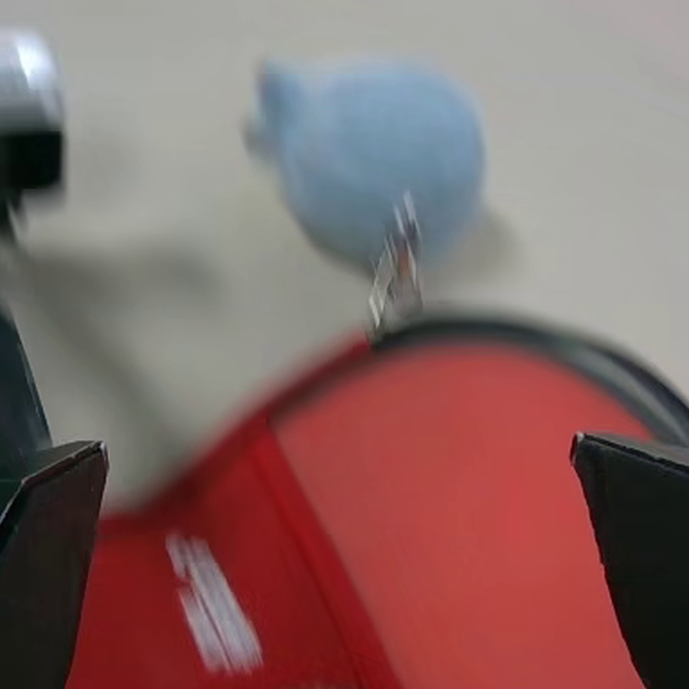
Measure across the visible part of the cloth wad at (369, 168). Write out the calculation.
Physical size ≈ 7.2 cm
Endpoints: (274, 168), (484, 168)
Size in pixels = 484 - 274 = 210 px
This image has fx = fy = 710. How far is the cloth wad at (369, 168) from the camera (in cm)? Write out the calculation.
Distance = focal length × physical size / size in pixels = 710 × 7.2 / 210 = 24.3 cm
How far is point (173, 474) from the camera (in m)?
0.222
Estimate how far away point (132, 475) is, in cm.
22.2
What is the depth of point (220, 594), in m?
0.198
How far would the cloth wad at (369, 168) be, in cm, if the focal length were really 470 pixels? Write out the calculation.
Distance = focal length × physical size / size in pixels = 470 × 7.2 / 210 = 16.1 cm
